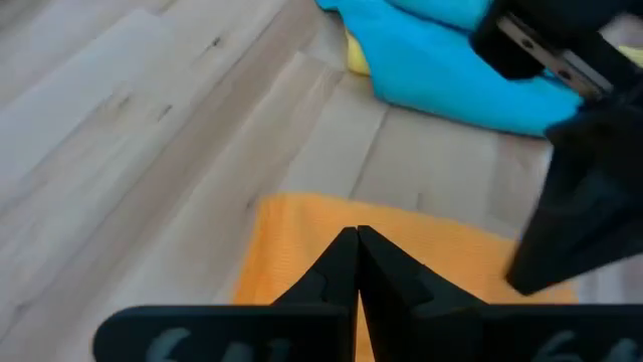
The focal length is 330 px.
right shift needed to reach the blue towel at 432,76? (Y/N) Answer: Y
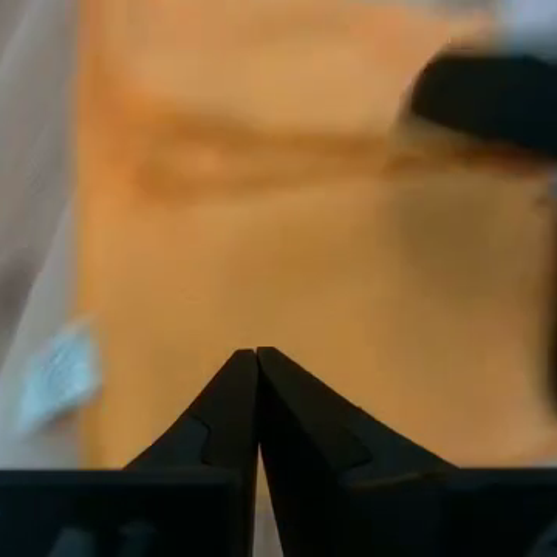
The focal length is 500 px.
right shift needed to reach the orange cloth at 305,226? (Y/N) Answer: Y
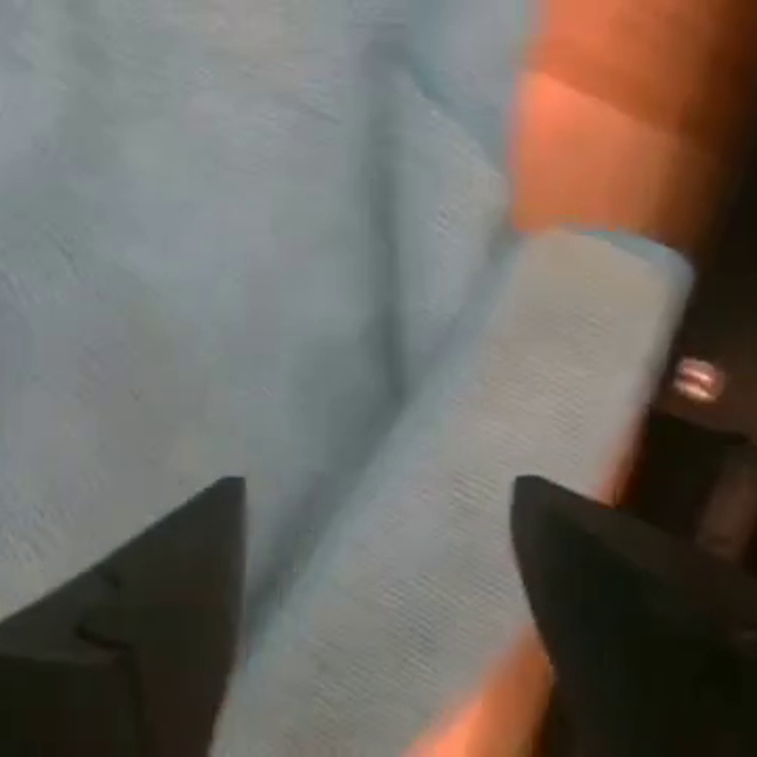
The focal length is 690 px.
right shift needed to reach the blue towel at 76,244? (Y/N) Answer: N
